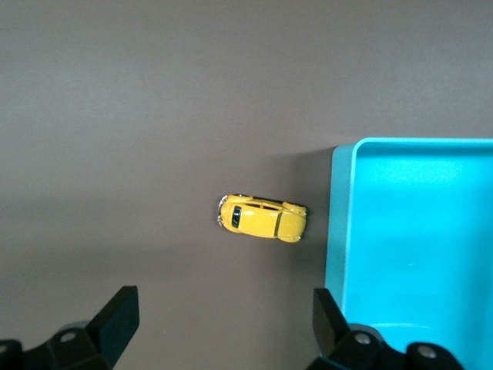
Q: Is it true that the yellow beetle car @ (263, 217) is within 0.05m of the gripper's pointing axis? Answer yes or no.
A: Yes.
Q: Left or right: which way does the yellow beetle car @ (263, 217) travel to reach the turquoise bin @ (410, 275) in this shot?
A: Right.
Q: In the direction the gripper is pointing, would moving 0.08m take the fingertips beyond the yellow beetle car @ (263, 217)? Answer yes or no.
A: No.
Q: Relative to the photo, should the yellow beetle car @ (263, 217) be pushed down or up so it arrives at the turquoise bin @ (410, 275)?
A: Down.
